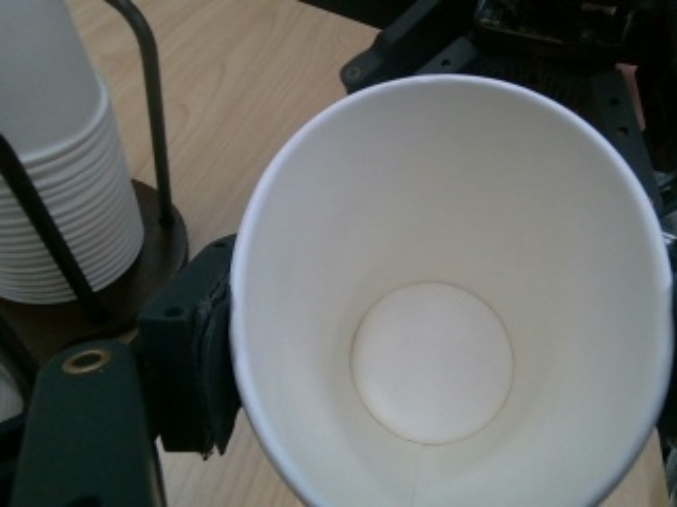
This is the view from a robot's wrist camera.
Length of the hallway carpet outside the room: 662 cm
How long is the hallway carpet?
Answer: The hallway carpet is 662 cm long.
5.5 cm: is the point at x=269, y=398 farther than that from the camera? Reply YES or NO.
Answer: YES
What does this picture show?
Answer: It shows a dark gripper holding an empty white cup over a light wood-grain table, with a stack of white cups in a holder on the left.
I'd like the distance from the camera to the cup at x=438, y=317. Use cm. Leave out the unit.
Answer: 11.7
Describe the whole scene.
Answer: A dark robot gripper holds an empty white cup, seen from above so that its round bottom is visible. To the left, a stack of white cups sits upside down in a dark holder with thin upright bars. Everything is on or above a light wood-grain surface, with some dark equipment at the top right.
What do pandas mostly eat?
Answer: Pandas mostly eat bamboo.
